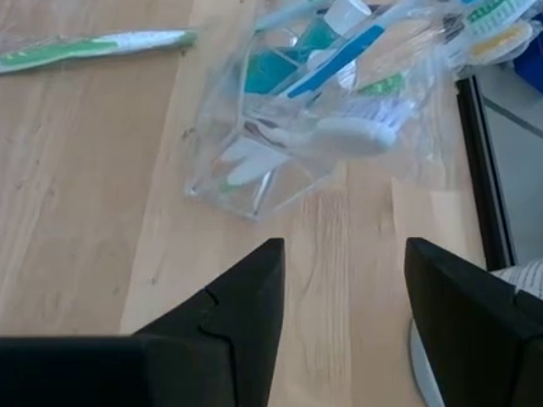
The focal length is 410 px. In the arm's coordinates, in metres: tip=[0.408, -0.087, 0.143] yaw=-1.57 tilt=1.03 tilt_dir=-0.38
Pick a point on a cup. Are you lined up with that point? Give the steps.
Cup: pixel (316, 93)
Going straight down, the gripper lands at: (183, 340)
Offset right in the picture ≈ 0.025 m
Offset up in the picture ≈ 0.112 m
Picture right, in the arm's axes = (cos(yaw), sin(yaw)) = (cos(-1.57), sin(-1.57)) = (0.001, -1.000)
Picture up, in the arm's axes = (-sin(yaw), cos(yaw)) = (1.000, 0.001)
Move = offset right × picture right + offset up × picture up = 0.025 × (0.001, -1.000) + 0.112 × (1.000, 0.001) = (0.112, -0.025) m
Goal = tip + move = (0.408, -0.087) + (0.112, -0.025) = (0.520, -0.112) m
Distance to move = √(0.112² + (-0.025)²) = 0.115 m
Lined up (within 0.02 m)? 0.115 ≥ 0.02, so no
